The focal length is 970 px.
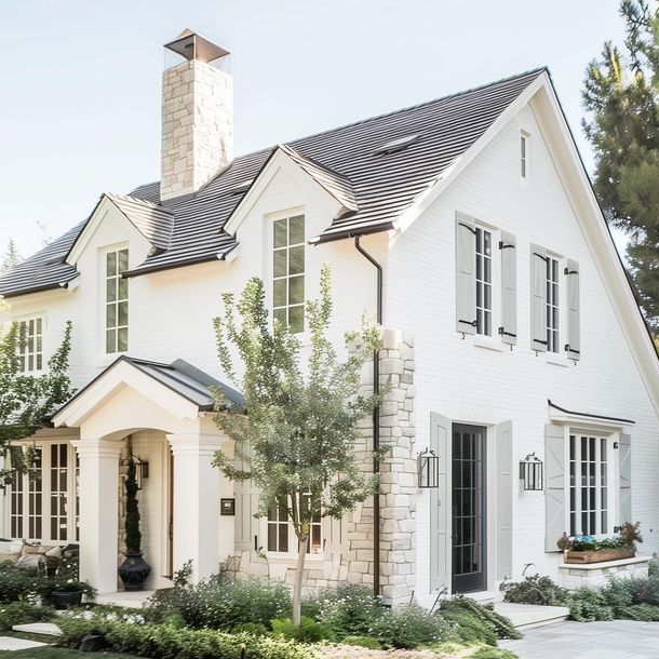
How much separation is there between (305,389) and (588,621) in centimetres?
550

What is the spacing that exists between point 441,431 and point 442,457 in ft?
1.07

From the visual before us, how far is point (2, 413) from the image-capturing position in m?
14.3

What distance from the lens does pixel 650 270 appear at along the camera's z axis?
23658 millimetres

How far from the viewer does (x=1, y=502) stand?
53.3ft

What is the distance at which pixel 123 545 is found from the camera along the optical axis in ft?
46.3

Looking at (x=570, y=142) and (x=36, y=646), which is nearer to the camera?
(x=36, y=646)

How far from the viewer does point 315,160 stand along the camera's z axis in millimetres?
14055

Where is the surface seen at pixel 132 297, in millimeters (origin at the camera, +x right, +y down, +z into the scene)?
(-2967, -479, 14547)

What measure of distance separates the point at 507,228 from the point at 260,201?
11.8ft

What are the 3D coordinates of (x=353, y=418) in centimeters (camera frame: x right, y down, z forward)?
(25, 92, 1003)

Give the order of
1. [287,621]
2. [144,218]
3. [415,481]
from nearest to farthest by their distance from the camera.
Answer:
[287,621], [415,481], [144,218]

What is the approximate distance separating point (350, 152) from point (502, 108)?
2.39m

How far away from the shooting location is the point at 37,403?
1524 centimetres

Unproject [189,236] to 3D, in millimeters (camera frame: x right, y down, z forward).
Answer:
(-2075, -1385, 14354)

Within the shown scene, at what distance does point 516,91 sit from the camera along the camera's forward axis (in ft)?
45.8

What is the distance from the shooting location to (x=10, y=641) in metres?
10.3

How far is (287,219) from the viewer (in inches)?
505

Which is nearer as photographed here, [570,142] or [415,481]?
[415,481]

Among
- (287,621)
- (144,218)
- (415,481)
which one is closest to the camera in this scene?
(287,621)

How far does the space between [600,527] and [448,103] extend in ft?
23.6

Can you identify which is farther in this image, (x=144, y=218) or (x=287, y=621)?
(x=144, y=218)

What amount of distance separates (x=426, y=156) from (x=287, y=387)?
449 cm
